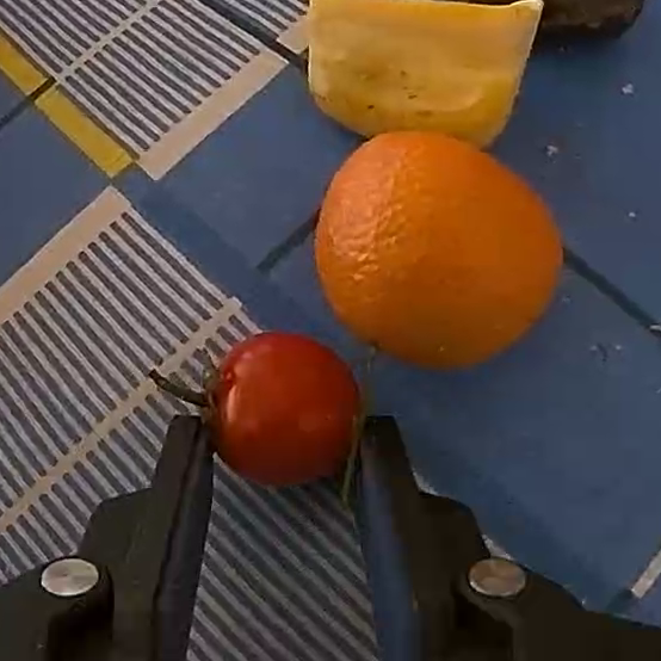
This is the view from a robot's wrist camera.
The distance separating the small red tomato at [288, 406] and the orange at [437, 247] is roughly 1.4 inches.
A gripper closing on the small red tomato needs an opening of about 1.0 inches.
